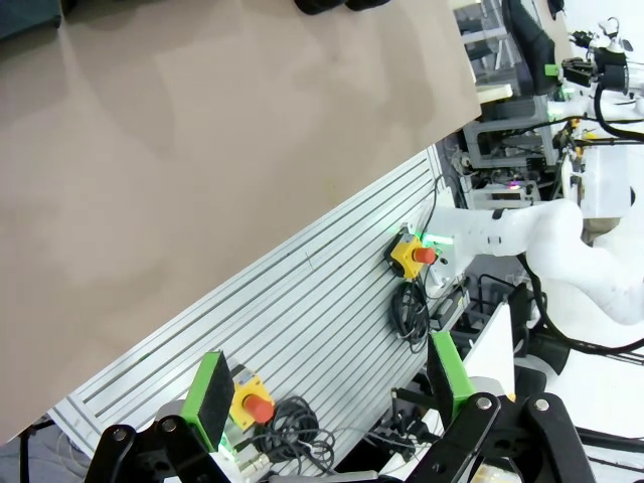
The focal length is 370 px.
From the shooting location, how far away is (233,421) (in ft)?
1.93

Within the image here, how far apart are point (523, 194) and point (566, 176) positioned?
53.4cm

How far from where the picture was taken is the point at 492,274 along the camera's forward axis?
113.60 inches

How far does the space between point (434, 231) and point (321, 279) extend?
35.5cm

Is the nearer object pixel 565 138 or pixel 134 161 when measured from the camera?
pixel 134 161

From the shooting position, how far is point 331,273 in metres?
0.74

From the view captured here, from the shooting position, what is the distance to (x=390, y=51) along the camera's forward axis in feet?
2.00

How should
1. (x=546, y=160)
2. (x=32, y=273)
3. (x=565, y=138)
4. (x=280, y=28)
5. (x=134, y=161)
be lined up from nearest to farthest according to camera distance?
1. (x=32, y=273)
2. (x=134, y=161)
3. (x=280, y=28)
4. (x=565, y=138)
5. (x=546, y=160)

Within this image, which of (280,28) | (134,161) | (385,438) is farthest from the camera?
(385,438)

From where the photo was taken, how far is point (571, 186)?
2.09 meters

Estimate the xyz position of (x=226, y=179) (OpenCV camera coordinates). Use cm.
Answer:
(-11.8, -8.3, 42.2)

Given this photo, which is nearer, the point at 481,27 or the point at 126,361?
the point at 126,361

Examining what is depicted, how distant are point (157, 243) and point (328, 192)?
0.853 ft

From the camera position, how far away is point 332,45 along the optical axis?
1.690 ft

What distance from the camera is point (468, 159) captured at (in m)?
2.66

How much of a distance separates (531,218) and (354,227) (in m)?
0.41

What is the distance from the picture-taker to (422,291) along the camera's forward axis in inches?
36.07

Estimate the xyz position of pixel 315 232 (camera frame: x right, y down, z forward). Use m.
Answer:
(-0.019, -0.030, 0.704)

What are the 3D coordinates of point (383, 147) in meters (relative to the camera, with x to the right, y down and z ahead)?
(0.101, -0.175, 0.611)

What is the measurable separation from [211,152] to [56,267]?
0.714 feet

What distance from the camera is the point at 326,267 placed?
73.1cm

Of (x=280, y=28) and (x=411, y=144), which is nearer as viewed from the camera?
(x=280, y=28)

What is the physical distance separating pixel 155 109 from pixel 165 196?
0.10m
